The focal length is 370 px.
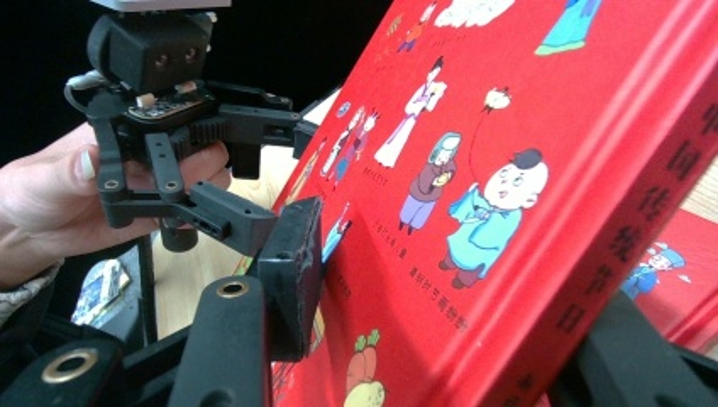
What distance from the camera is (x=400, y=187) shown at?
88mm

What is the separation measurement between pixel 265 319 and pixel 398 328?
23 mm

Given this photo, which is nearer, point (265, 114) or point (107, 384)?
point (107, 384)

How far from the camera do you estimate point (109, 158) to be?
0.164 m

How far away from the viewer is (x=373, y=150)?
4.65 inches

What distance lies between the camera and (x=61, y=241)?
0.797 ft

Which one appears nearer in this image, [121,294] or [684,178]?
[684,178]

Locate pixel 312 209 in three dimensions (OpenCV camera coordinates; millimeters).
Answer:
(-12, 2, 94)

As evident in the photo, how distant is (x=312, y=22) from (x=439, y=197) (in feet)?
3.814

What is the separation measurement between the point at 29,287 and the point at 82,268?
1.650 meters

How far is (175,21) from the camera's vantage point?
0.188 metres

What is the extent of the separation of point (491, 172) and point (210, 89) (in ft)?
0.677

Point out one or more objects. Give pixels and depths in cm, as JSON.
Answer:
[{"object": "book", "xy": [507, 128], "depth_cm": 6.5}]

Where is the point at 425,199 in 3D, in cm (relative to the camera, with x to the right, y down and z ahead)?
(1.4, -0.1, 7.7)

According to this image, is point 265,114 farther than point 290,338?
Yes

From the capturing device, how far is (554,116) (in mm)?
57

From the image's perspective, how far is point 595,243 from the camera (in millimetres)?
47

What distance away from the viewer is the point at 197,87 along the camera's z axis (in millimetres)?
214
